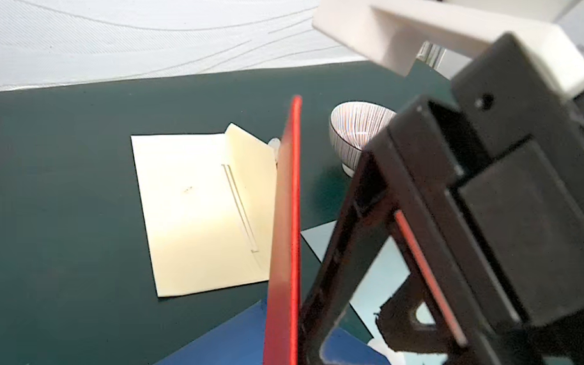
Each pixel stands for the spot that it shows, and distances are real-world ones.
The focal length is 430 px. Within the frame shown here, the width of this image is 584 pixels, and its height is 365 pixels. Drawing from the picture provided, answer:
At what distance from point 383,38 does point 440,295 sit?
7.3 cm

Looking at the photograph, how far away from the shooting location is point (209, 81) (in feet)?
2.091

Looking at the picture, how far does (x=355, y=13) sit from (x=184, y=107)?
47.3 cm

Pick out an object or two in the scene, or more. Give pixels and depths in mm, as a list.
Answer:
- red envelope [282, 280]: 95 mm

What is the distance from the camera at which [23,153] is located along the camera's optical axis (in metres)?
0.449

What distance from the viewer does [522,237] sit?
78 millimetres

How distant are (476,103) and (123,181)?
16.38 inches

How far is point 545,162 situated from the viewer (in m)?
0.076

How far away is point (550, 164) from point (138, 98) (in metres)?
0.554

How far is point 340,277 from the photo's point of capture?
0.394 feet

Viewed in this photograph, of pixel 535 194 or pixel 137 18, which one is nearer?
pixel 535 194

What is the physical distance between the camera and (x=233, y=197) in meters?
0.457

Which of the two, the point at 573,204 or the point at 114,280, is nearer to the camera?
the point at 573,204

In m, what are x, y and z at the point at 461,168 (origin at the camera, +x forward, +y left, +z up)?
(0.087, -0.034, 0.002)

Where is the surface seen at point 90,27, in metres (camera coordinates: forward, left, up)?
(0.552, 0.250, 0.177)

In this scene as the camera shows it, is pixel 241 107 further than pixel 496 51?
Yes

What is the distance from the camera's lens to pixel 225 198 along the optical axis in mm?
453

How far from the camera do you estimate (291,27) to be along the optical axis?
706 mm
